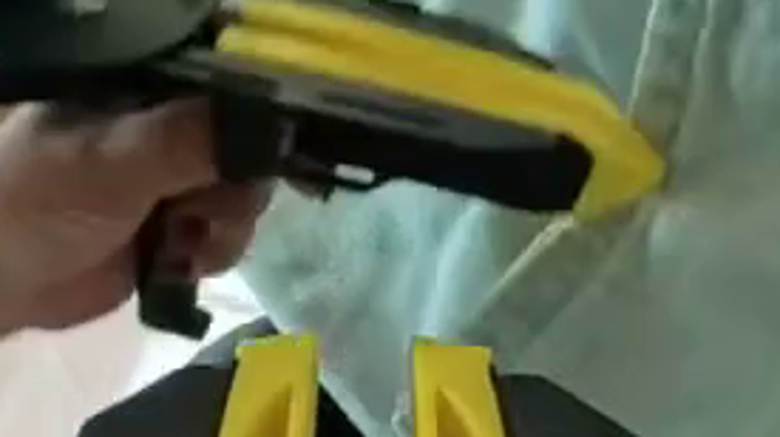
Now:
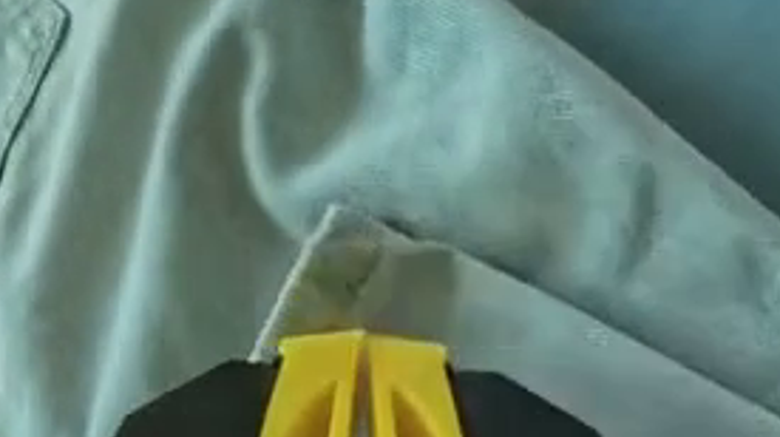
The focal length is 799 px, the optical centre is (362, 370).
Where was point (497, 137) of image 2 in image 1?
out of view
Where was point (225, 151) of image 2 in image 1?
out of view
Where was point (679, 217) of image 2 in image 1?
out of view
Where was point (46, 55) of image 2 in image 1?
out of view
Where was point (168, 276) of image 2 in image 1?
out of view
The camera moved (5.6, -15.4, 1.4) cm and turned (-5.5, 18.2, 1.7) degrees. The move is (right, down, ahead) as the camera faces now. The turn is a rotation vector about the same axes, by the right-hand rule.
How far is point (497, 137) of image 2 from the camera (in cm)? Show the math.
Match in image 1: out of view, so can't triangulate
Depth by eye ~ 23.3 cm
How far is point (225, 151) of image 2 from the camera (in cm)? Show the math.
Match in image 1: out of view, so can't triangulate
Depth by eye ~ 29.2 cm
